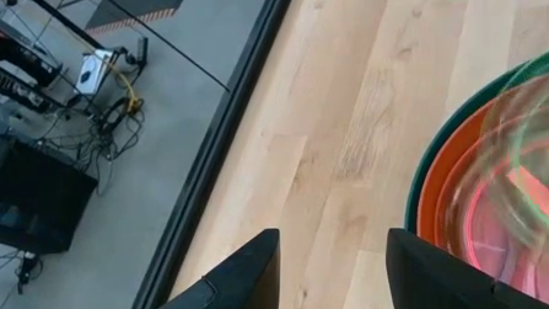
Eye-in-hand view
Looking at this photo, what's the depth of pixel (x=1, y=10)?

About 2.64 m.

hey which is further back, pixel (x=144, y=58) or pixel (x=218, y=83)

Pixel (x=144, y=58).

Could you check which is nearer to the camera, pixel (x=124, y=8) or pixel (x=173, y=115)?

Pixel (x=173, y=115).

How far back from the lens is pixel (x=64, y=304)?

About 2.28 m.

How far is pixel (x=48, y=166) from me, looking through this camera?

About 2.47 m.

